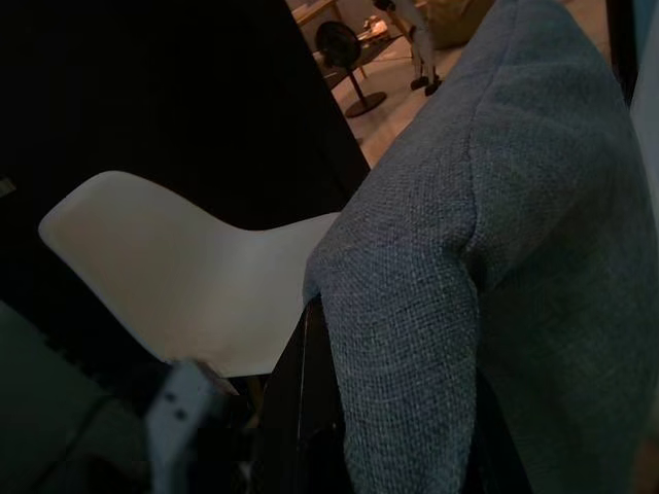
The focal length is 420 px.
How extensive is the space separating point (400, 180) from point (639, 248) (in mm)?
76

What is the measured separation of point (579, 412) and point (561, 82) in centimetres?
9.6

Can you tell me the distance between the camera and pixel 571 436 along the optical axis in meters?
0.11

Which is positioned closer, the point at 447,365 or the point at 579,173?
the point at 447,365

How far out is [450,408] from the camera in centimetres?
6.1

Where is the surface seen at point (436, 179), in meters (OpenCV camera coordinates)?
(0.021, -0.012, 0.082)

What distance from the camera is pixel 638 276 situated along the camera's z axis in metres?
0.11

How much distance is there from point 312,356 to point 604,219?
0.09m

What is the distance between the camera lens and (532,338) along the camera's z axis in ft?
0.34

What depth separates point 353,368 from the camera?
0.218ft

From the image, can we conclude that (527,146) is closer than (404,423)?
No

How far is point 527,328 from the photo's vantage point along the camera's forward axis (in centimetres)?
10.5

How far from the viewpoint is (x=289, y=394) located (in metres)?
0.07

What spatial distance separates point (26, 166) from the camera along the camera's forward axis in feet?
2.72

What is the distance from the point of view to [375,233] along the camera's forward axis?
78 millimetres

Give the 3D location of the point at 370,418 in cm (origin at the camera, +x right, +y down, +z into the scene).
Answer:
(0.6, 2.6, 6.2)

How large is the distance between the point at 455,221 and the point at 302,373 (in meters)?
0.04

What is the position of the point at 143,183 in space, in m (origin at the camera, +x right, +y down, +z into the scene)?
(-0.388, -0.120, 0.865)

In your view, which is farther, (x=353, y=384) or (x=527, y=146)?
(x=527, y=146)

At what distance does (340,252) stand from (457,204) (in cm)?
2.3
